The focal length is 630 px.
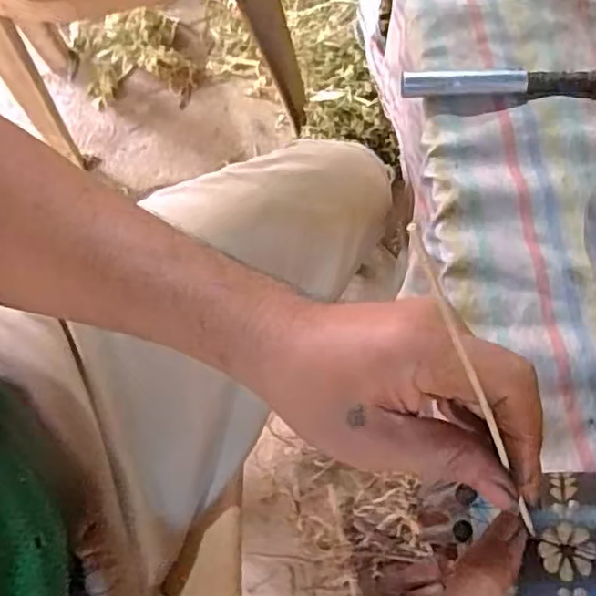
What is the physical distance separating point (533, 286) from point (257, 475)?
2.015ft

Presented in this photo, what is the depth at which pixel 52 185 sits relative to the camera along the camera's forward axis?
32.0 centimetres

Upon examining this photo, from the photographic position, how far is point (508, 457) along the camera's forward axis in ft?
0.801

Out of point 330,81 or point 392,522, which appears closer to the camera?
point 392,522

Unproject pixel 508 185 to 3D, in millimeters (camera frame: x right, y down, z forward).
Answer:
(146, -78, 416)

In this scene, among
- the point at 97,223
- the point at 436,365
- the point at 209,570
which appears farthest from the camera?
the point at 209,570

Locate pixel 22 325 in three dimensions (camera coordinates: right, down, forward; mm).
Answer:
(-181, 17, 452)

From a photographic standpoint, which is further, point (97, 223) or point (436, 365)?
point (97, 223)

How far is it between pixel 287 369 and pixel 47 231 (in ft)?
0.441

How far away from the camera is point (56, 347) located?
17.70 inches

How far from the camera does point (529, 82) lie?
43.5 cm

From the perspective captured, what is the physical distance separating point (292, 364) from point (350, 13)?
2.822 ft

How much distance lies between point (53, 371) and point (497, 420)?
31.3cm

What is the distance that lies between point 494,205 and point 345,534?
1.947 feet

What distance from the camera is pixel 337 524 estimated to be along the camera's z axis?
2.856 ft

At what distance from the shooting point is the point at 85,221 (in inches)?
12.29

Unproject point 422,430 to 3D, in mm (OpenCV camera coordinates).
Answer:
(52, 54, 257)

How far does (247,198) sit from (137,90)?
2.430 feet

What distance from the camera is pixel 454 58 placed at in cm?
45.9

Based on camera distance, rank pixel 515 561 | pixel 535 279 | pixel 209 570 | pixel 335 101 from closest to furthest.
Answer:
pixel 515 561, pixel 535 279, pixel 209 570, pixel 335 101

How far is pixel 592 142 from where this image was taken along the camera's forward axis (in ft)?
1.376

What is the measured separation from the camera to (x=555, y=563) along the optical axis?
0.883 ft

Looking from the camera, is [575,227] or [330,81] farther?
[330,81]
